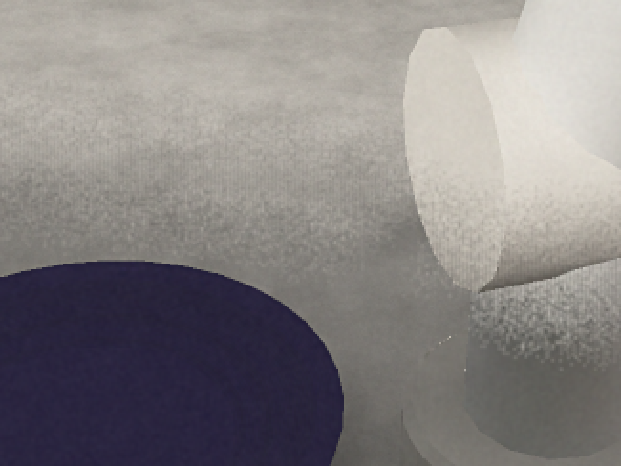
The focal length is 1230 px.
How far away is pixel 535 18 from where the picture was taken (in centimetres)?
35.5

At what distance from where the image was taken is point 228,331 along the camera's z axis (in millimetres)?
554

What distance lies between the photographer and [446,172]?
1.335 ft

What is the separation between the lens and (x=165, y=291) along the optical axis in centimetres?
57.5

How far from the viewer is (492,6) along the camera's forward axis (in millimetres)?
892

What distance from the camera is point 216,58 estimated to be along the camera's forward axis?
2.694 feet

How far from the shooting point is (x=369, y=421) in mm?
520

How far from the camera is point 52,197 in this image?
676 mm

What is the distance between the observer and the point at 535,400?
0.435 meters
